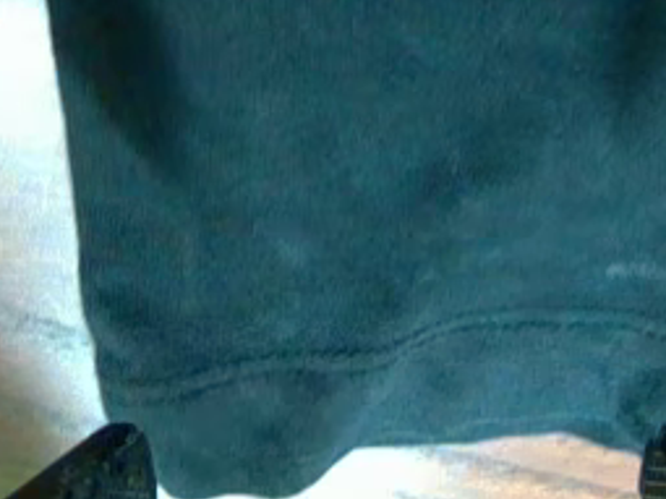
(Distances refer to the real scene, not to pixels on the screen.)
(1) How far do you reckon the spot at (453, 6) is from the spot at (633, 178)?
Solution: 42 millimetres.
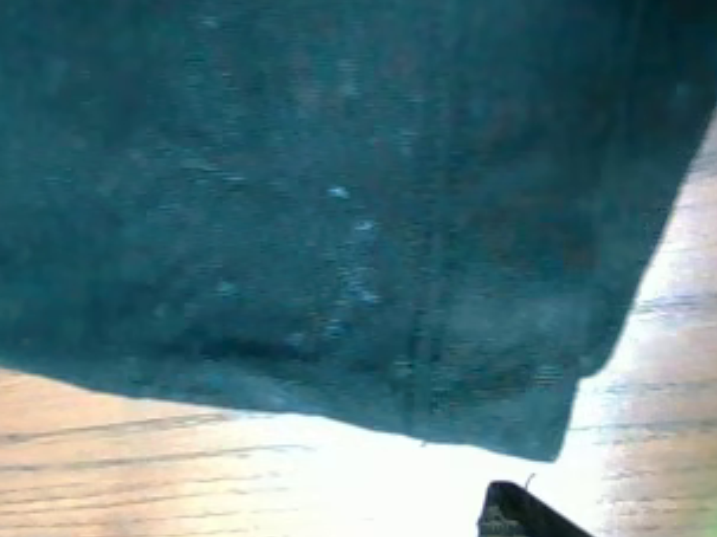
(2) How far do you reckon the spot at (640, 505) is from the spot at (505, 128)?
Solution: 87 millimetres.
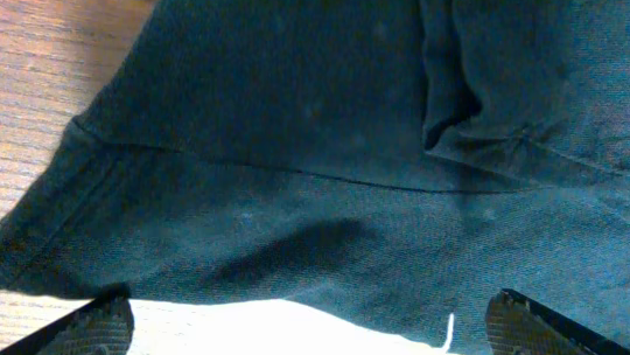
(3) How far do you reckon the spot at (158, 297) is from the spot at (158, 19)?
Solution: 83 millimetres.
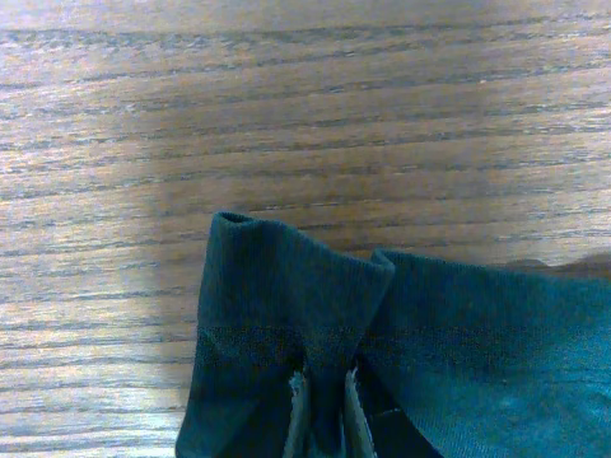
(4) How far do you reckon the spot at (495, 417) is from the spot at (448, 373)?
Solution: 17 millimetres.
